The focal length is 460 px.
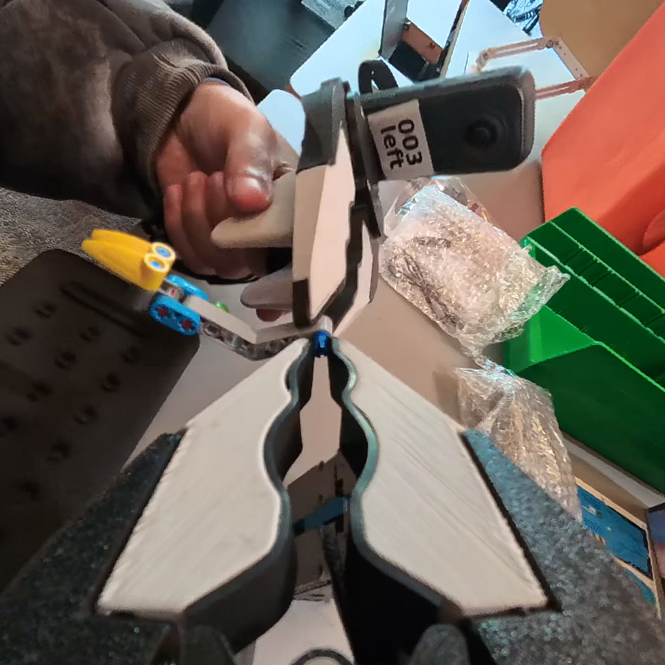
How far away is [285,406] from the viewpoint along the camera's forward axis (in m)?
0.100

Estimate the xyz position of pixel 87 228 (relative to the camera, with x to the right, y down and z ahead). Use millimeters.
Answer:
(-603, -239, 1171)

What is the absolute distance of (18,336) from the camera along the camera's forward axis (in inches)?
8.87

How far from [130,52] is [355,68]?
1.558ft

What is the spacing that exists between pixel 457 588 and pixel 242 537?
0.033 m

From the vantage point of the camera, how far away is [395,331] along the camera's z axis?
41.2 cm

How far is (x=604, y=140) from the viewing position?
0.664 m

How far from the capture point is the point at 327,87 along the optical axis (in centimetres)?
21.1

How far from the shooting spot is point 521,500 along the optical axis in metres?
0.076

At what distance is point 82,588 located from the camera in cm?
6.1

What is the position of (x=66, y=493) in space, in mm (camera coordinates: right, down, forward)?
(-118, 73, 195)

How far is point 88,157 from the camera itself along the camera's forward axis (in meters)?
0.278

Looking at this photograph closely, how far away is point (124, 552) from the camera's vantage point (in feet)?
0.218

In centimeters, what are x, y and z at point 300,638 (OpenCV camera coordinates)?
(-1.7, 16.4, 22.4)
